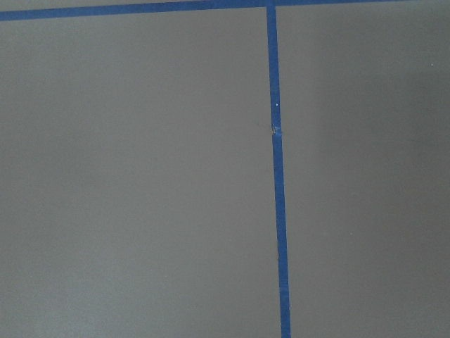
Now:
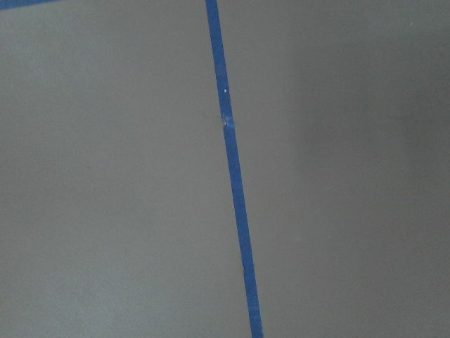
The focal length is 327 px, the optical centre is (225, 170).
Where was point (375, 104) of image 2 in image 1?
[398, 128]
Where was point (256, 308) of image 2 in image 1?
[286, 288]
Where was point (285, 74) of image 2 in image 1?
[327, 96]
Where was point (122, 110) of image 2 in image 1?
[188, 112]
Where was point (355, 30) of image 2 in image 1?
[387, 66]
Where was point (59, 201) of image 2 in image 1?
[125, 184]
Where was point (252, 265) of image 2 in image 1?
[286, 252]
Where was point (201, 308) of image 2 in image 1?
[239, 286]
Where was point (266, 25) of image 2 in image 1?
[315, 54]
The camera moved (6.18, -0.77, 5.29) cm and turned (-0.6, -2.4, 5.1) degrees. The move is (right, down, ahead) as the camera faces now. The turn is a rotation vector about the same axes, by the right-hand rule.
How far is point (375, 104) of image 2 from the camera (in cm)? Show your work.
Same point in image 1: (398, 128)
Lens distortion: small
Without the rotation = (398, 128) rotated by (0.6, 2.4, -5.1) degrees = (411, 107)
Shift in x = 411 - 375 = 36 px
Pixels from centre = 411 - 225 = 186 px
Depth = (focal length * move right - pixels from centre * move ahead) / shift = (327 * 6.18 - 186 * 5.29) / 36 = (2020.86 - 983.94) / 36 = 1036.92 / 36 = 28.8 cm
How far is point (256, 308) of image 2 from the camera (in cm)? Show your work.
Same point in image 1: (286, 288)
Lens distortion: small
Without the rotation = (286, 288) rotated by (0.6, 2.4, -5.1) degrees = (310, 279)
Shift in x = 310 - 256 = 54 px
Pixels from centre = 310 - 225 = 85 px
Depth = (focal length * move right - pixels from centre * move ahead) / shift = (327 * 6.18 - 85 * 5.29) / 54 = (2020.86 - 449.65) / 54 = 1571.21 / 54 = 29.1 cm
